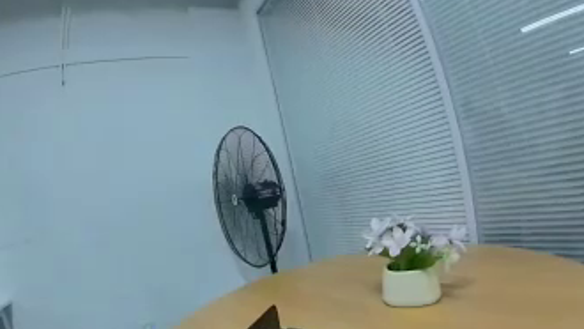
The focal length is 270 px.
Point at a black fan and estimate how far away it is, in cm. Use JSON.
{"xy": [250, 197], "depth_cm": 144.9}
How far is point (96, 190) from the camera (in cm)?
141.0
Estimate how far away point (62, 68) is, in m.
1.356
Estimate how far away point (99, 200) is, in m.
1.414
